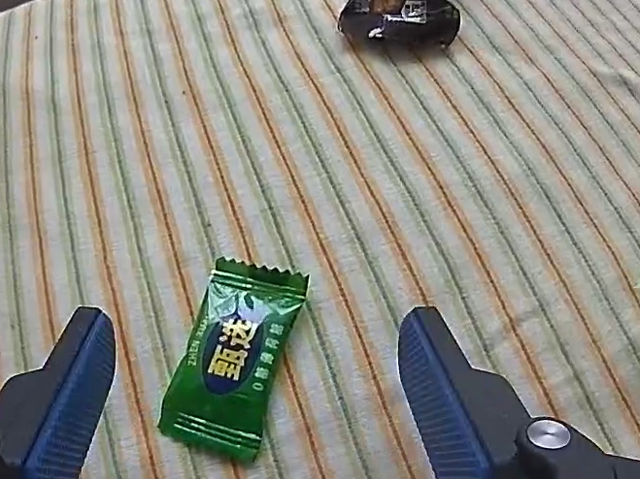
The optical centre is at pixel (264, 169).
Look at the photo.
**Please state where the dark green candy packet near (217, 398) is relative to the camera as three numbers (x, y, z) in millimetres, using axes x right, y down, z forward.**
[-9, 54, 130]

